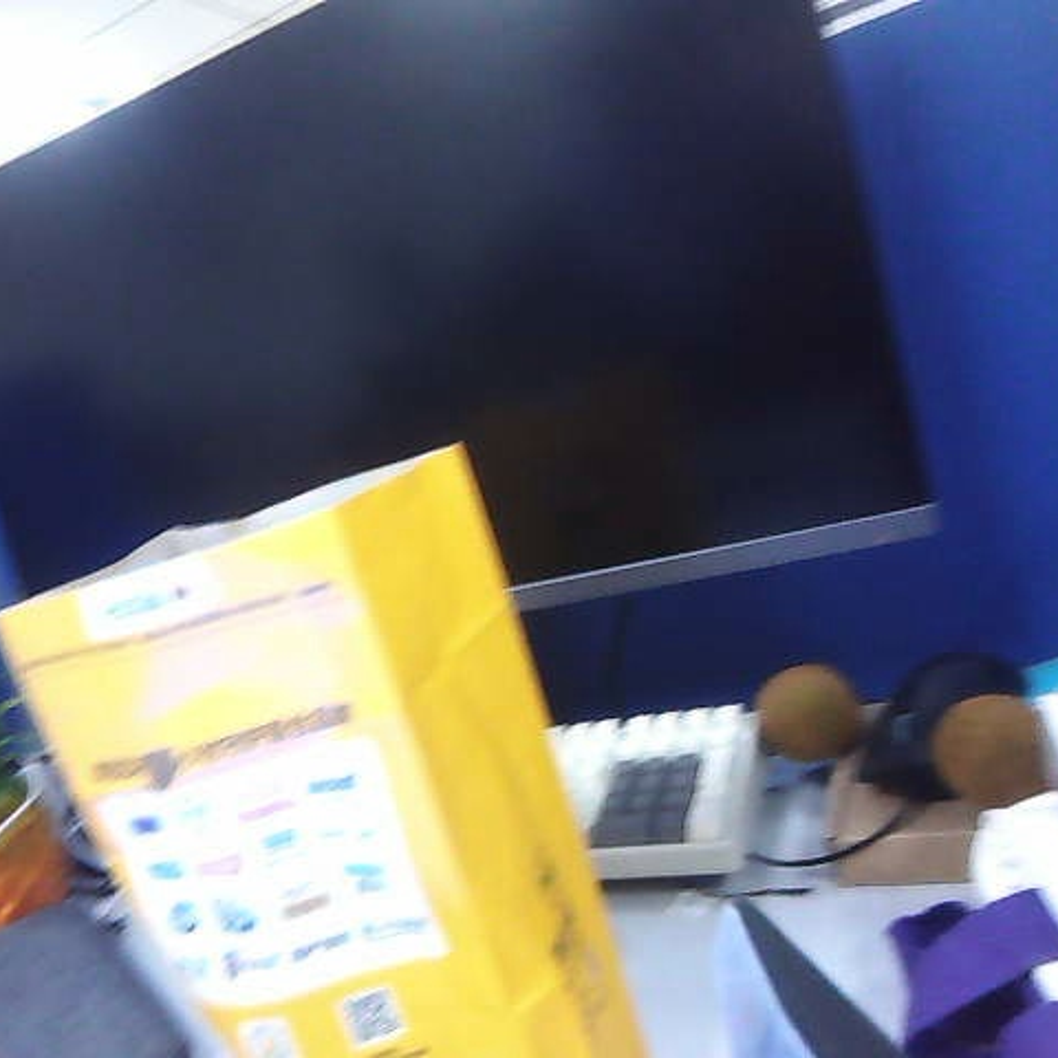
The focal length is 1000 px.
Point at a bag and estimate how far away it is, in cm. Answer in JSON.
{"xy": [289, 710], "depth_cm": 34.2}
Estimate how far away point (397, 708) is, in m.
0.332
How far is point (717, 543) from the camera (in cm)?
55.6
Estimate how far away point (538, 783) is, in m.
0.397
